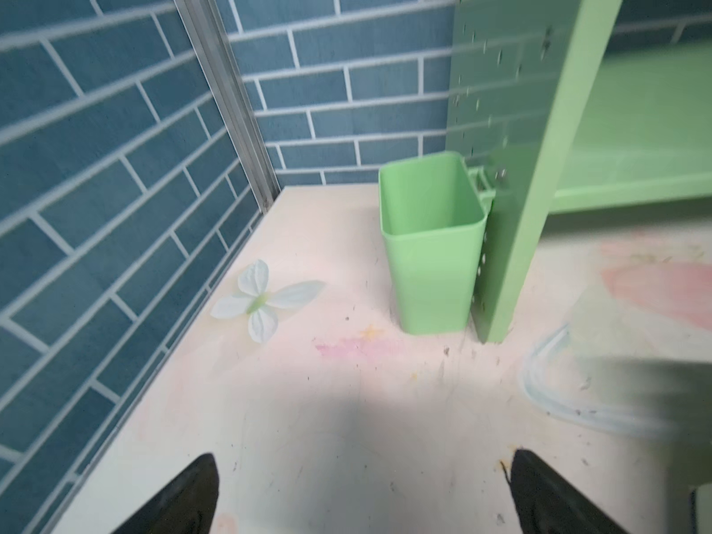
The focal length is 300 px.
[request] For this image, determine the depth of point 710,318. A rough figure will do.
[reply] 21 cm or so.
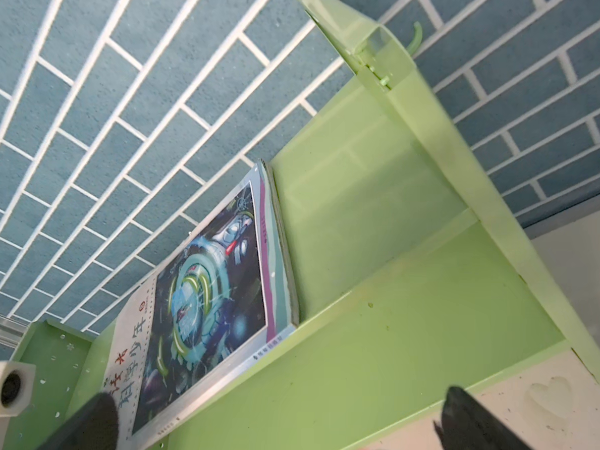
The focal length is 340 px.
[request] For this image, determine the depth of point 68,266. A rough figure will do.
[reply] 52 cm or so.
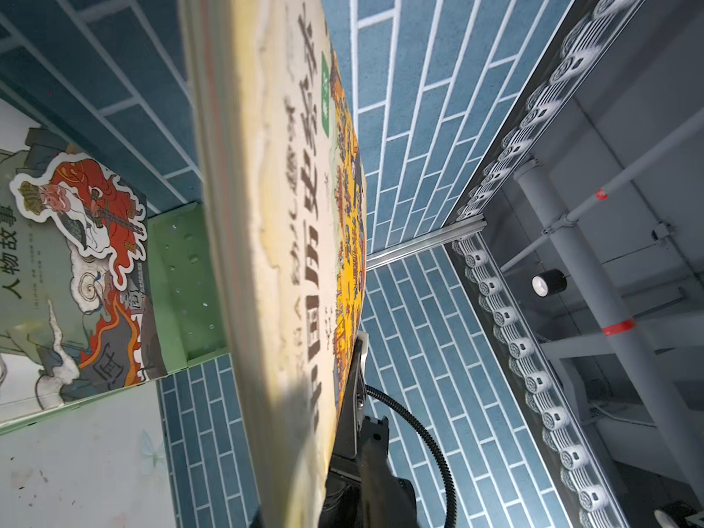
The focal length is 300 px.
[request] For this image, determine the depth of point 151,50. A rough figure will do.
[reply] 24 cm or so.
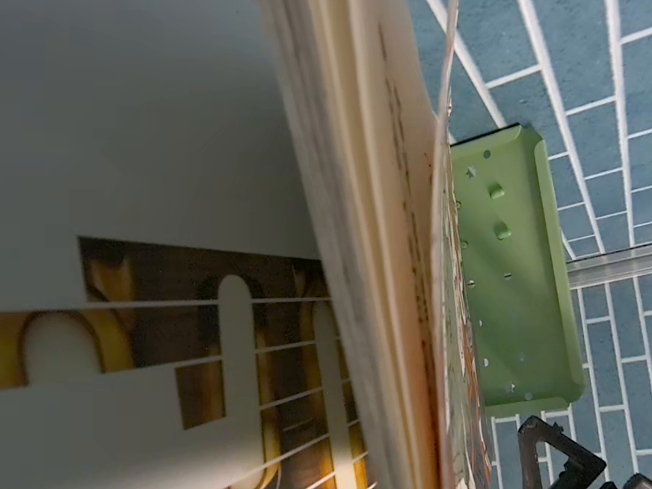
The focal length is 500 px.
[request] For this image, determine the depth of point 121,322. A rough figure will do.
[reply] 11 cm or so.
